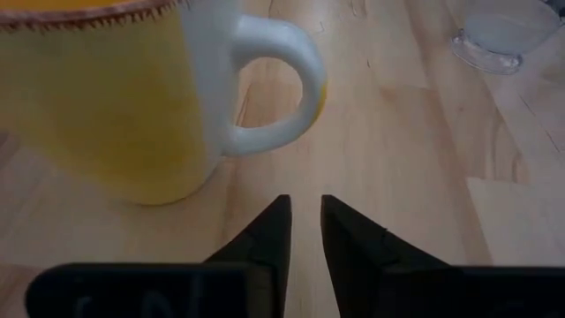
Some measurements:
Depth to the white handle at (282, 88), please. About 20.6 cm
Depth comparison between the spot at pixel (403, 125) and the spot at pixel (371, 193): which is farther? The spot at pixel (403, 125)
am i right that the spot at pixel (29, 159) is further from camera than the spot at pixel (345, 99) No
